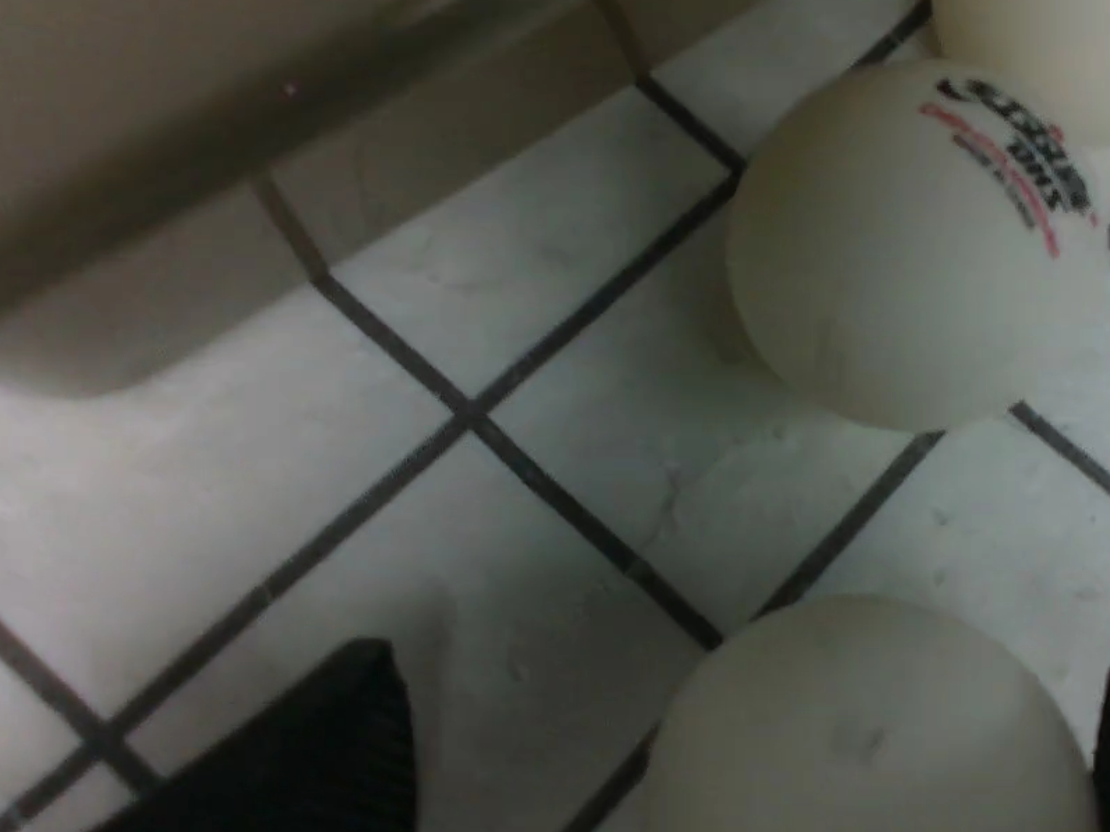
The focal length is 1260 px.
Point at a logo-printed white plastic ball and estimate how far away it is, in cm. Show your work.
Pixel: (921, 240)
Opposite edges: (794, 387), (1029, 109)
Apparent size = sqrt((1029 - 794)**2 + (387 - 109)**2) = 364 px
Real size ~ 3.7 cm
Distance = focal length * real size / apparent size = 1260 * 3.7 / 364 = 12.8 cm
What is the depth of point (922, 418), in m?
0.134
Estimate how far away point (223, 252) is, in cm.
12.2
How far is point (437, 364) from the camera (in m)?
0.144
